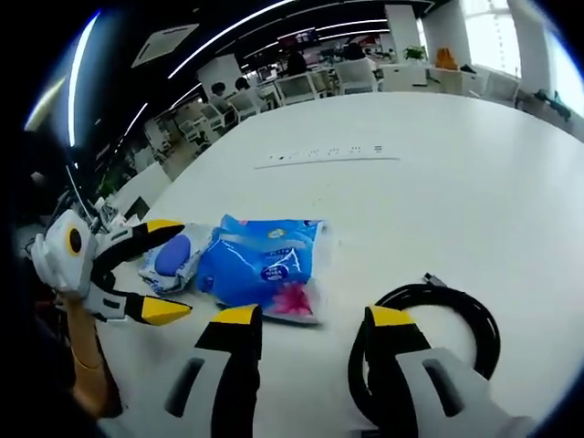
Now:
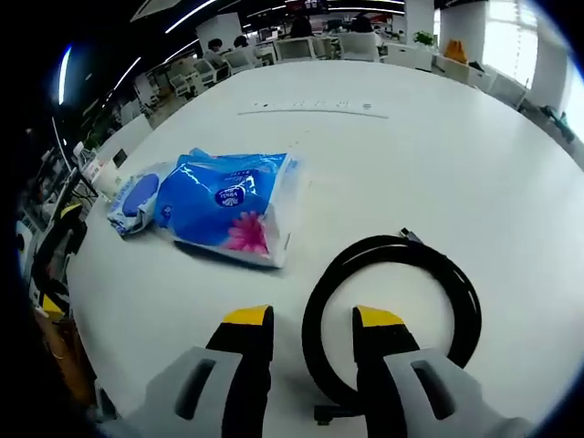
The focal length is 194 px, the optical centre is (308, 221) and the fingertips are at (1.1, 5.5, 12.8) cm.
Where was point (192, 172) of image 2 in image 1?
[233, 248]
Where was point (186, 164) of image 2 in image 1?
[225, 239]
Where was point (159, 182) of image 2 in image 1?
[192, 246]
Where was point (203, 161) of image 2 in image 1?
[238, 233]
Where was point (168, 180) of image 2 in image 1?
[208, 253]
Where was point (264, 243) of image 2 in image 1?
[307, 306]
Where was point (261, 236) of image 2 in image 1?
[304, 300]
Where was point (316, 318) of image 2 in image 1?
[358, 361]
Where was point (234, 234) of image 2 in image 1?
[279, 300]
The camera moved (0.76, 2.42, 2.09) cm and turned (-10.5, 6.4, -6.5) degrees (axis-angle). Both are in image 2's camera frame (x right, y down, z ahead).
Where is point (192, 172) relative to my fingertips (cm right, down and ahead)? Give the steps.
Match in image 1: (233, 248)
Lens distortion: too large to triangulate
Depth ≈ 13.3 cm
Right of the camera ≈ -9.5 cm
Down from the camera ≈ -4.1 cm
Offset = (right, down, depth) - fingertips = (-9.5, -4.1, 13.3) - (1.1, 5.5, 12.8) = (-10.6, -9.6, 0.5) cm
Between the fingers? no
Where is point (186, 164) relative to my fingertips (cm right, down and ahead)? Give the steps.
Match in image 1: (225, 239)
Lens distortion: too large to triangulate
Depth ≈ 13.7 cm
Right of the camera ≈ -10.5 cm
Down from the camera ≈ -4.9 cm
Offset = (right, down, depth) - fingertips = (-10.5, -4.9, 13.7) - (1.1, 5.5, 12.8) = (-11.6, -10.4, 0.9) cm
Between the fingers? no
